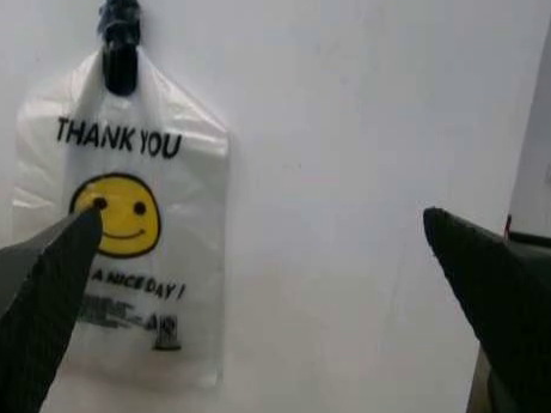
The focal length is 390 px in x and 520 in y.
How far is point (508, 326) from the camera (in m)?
0.09
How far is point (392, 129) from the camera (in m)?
0.49
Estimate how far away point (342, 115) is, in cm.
49.5
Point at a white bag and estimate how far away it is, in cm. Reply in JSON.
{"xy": [144, 155], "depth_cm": 52.1}
